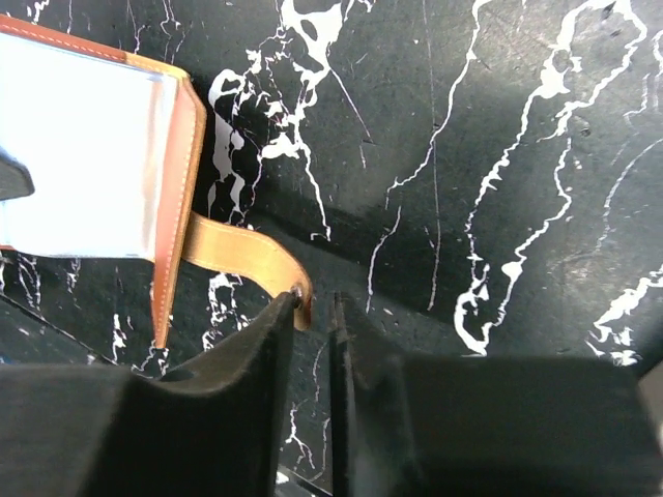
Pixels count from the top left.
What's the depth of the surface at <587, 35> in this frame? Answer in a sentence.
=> The estimated depth of the surface at <587, 35> from the camera is 13.0cm.
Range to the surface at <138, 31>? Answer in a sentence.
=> Seen from the camera, the surface at <138, 31> lies at a depth of 19.5cm.
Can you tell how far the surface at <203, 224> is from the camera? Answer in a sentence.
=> From where the picture was taken, the surface at <203, 224> is about 18.3cm away.
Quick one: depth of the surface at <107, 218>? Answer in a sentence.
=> The surface at <107, 218> has a depth from the camera of 19.6cm.
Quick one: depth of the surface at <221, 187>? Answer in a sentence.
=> The range from the camera to the surface at <221, 187> is 20.5cm.
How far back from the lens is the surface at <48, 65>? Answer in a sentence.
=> The surface at <48, 65> has a depth from the camera of 16.6cm.
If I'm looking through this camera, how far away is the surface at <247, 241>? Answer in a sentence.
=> From the lens, the surface at <247, 241> is about 18.1cm away.
